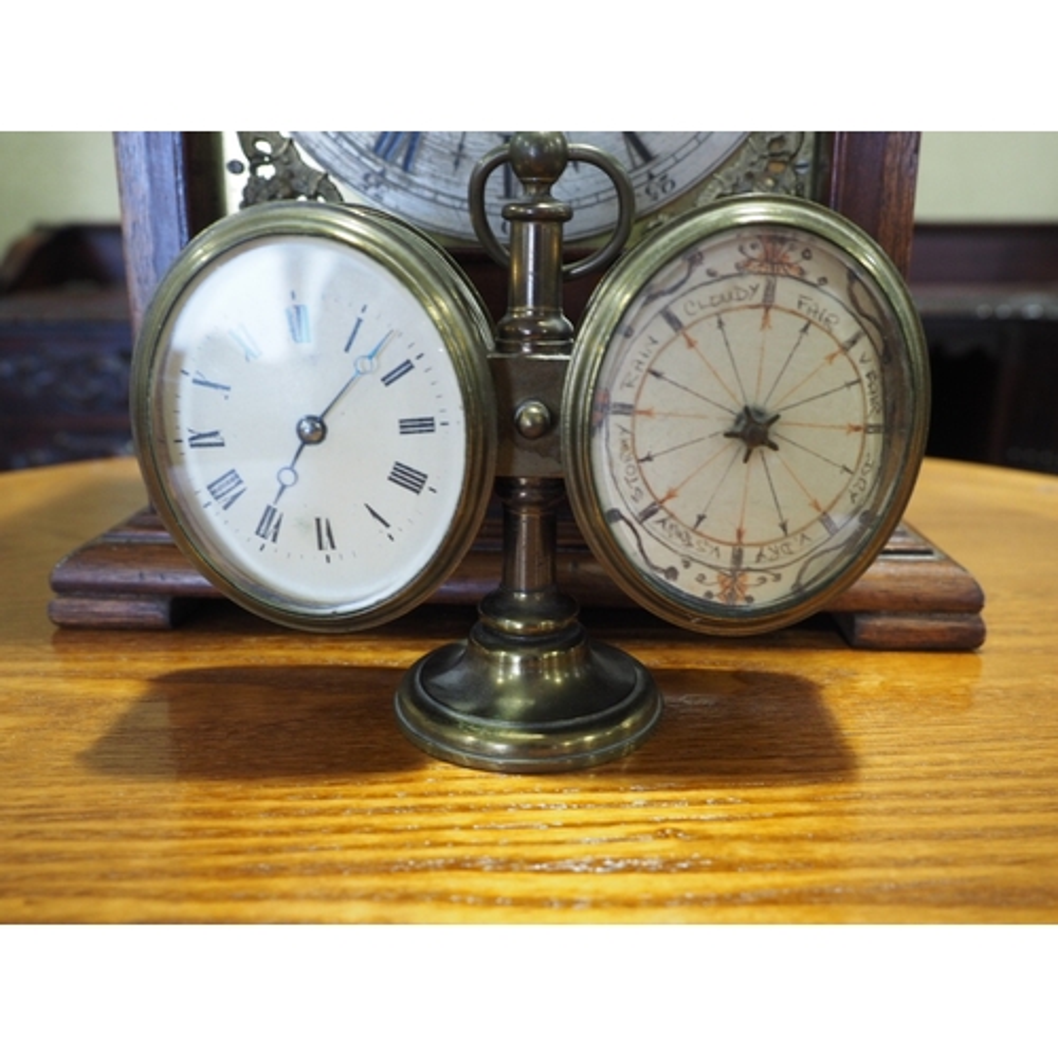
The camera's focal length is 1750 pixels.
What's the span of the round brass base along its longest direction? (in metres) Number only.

0.069

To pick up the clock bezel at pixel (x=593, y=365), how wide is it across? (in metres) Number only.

0.109

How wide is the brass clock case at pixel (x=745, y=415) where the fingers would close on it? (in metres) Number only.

0.109

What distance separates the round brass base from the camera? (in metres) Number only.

0.456

